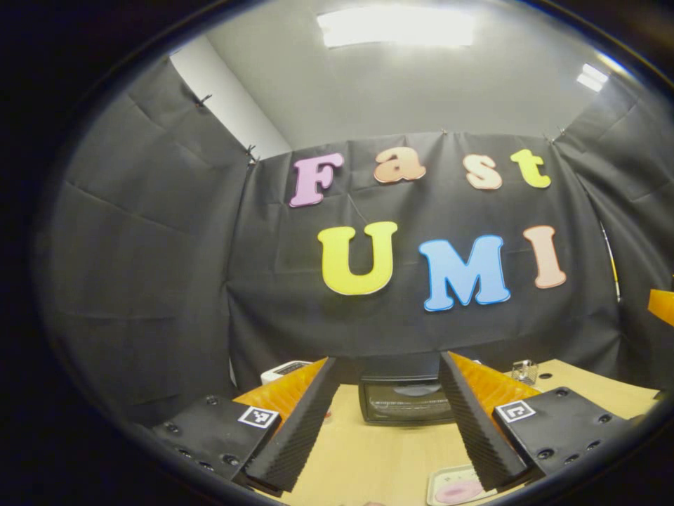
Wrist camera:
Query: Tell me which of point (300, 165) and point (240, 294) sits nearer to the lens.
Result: point (240, 294)
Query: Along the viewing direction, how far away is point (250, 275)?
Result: approx. 1060 millimeters
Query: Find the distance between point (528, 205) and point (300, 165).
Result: approx. 1316 millimeters
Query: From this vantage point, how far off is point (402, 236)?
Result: approx. 922 millimeters
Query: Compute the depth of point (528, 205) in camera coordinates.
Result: approx. 756 millimeters
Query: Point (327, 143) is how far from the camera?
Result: approx. 1347 millimeters
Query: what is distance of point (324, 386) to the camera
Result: approx. 114 millimeters
